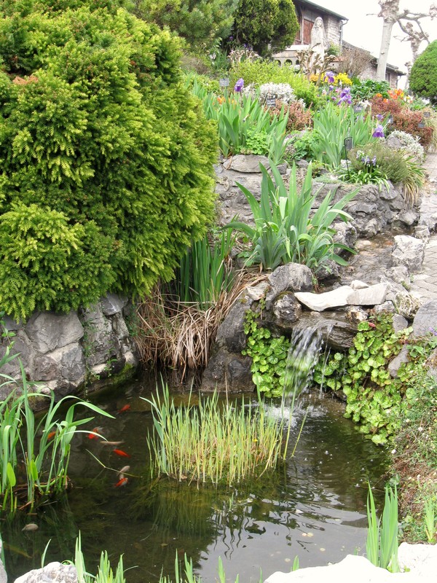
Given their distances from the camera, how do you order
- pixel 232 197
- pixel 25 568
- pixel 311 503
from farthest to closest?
pixel 232 197 → pixel 311 503 → pixel 25 568

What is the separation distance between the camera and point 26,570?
3.17 metres

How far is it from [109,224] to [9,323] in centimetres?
117

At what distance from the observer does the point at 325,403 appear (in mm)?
5344

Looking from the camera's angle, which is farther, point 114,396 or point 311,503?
point 114,396

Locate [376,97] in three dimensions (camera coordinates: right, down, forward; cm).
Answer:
(357, -437, 1360)

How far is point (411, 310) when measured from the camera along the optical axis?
5.07 m

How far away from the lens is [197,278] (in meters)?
6.18

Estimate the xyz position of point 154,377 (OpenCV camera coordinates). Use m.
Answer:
(-0.63, 0.84, 5.96)

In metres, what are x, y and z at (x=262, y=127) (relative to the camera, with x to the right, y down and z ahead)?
(0.64, -2.36, 8.73)

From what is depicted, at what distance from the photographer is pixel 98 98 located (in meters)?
4.89

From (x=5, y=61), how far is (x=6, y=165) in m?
1.01

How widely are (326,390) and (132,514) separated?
234 cm

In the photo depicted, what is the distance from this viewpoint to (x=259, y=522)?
3.64 meters

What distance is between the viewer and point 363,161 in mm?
8453

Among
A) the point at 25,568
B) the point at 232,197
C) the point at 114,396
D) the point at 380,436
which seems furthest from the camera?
the point at 232,197

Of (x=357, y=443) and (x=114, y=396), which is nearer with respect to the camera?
(x=357, y=443)

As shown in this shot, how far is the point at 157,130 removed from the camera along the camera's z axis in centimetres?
528

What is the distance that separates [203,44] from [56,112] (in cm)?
1140

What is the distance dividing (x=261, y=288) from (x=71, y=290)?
74.3 inches

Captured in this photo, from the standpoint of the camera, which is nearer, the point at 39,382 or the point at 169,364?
the point at 39,382

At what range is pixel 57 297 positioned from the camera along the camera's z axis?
4.90m

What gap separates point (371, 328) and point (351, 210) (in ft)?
10.1
